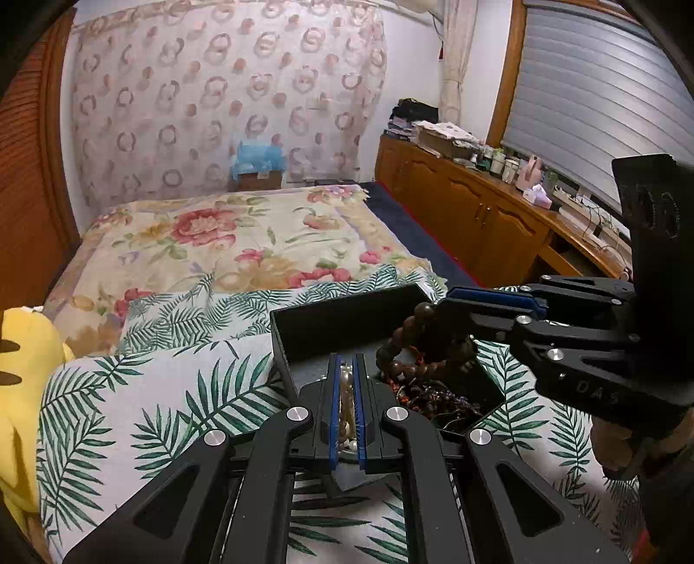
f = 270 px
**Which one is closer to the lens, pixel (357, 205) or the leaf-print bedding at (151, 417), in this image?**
The leaf-print bedding at (151, 417) is closer to the camera.

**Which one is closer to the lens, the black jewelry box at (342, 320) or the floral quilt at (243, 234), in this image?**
The black jewelry box is closer to the camera.

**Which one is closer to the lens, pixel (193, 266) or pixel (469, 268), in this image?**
Pixel (193, 266) is closer to the camera.

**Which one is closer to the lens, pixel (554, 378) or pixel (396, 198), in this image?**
Pixel (554, 378) is closer to the camera.

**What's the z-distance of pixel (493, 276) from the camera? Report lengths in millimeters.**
About 1293 mm.

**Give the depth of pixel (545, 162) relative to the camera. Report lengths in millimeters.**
Depth: 1187 mm.

